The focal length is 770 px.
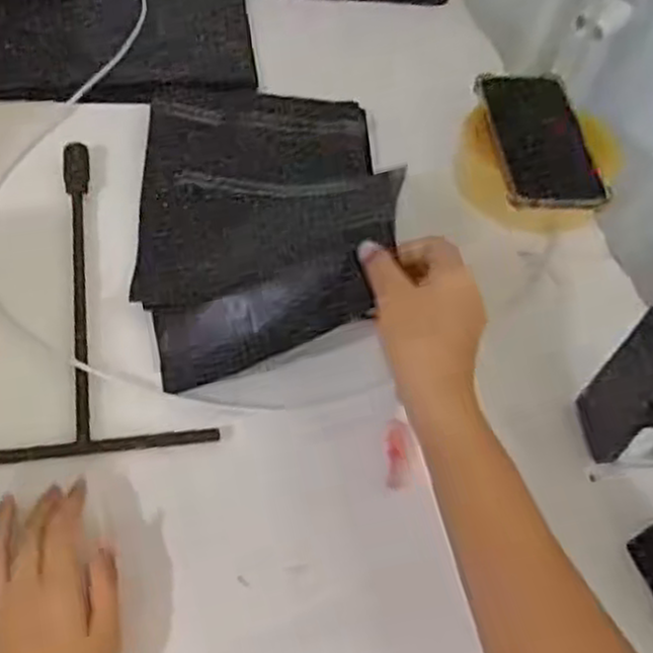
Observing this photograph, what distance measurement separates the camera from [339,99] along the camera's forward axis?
0.754m

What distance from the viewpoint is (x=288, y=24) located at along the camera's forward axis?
2.649ft

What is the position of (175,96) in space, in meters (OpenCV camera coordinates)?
(-0.155, -0.236, 0.756)

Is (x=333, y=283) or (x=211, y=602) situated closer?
(x=211, y=602)

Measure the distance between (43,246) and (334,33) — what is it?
40.4cm

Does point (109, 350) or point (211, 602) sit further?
point (109, 350)

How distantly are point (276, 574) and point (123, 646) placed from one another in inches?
3.88

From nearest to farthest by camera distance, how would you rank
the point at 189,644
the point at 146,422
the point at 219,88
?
the point at 189,644 → the point at 146,422 → the point at 219,88

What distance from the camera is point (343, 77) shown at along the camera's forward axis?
2.535ft

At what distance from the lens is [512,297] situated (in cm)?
64.8

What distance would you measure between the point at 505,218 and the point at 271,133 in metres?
0.224

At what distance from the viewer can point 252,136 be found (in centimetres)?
70.9

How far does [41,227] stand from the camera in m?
0.601

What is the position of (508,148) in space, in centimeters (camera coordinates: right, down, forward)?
(15.4, -15.6, 68.7)

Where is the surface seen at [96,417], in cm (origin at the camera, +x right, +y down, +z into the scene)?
(-15.9, 6.2, 52.0)

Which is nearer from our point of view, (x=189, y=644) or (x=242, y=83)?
(x=189, y=644)

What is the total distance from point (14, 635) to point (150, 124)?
0.452 metres

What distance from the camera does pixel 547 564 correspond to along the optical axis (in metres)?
0.399

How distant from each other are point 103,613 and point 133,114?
1.459 ft

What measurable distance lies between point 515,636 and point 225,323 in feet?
0.859

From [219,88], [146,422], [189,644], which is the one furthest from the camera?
[219,88]

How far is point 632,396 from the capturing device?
0.538 meters

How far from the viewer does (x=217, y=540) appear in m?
0.492
